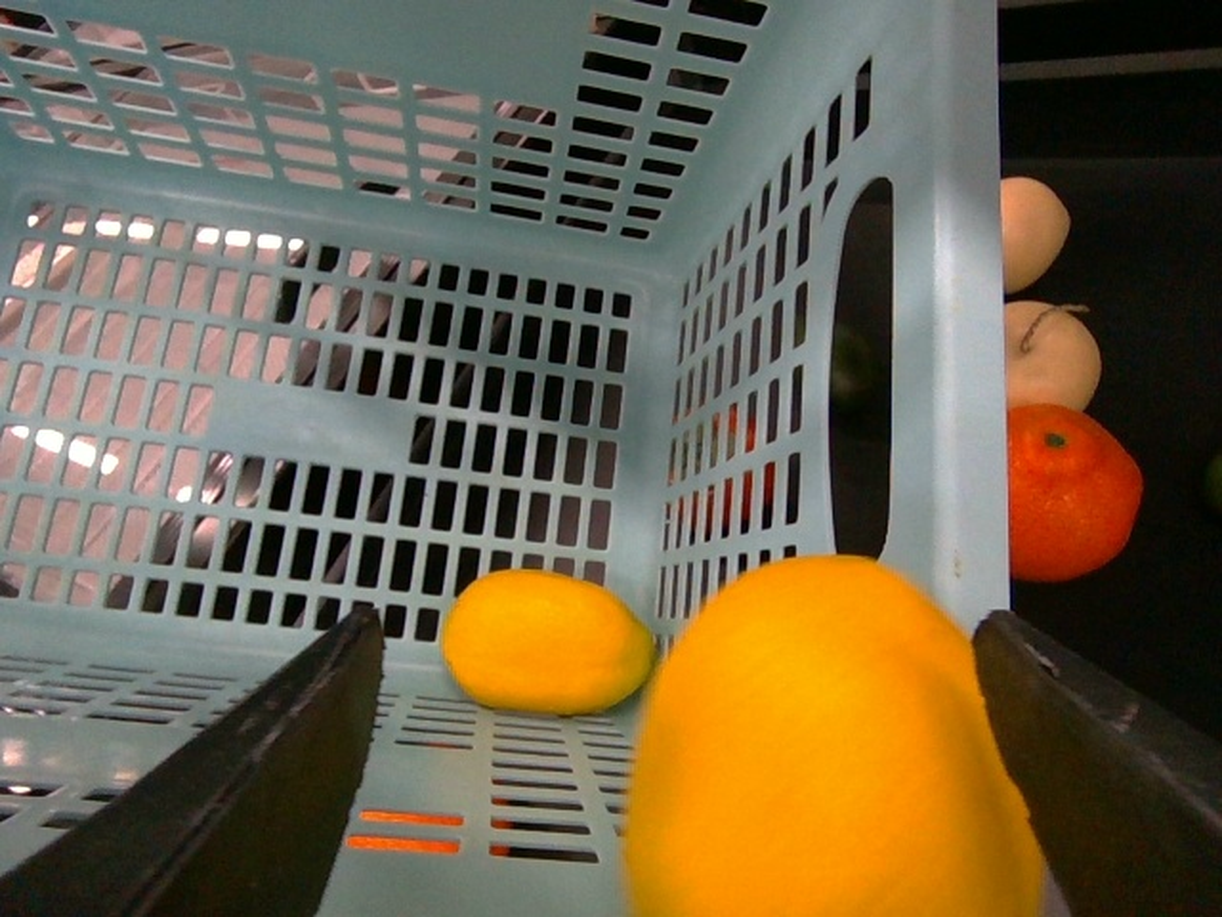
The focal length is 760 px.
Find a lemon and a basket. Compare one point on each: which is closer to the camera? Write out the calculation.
Lemon: pixel (537, 640), depth ≈ 28.5 cm
Basket: pixel (401, 300), depth ≈ 34.0 cm
Depths: 28.5 < 34.0
Closer: lemon
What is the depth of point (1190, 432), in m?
0.451
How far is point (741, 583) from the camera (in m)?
0.156
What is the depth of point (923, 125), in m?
0.180
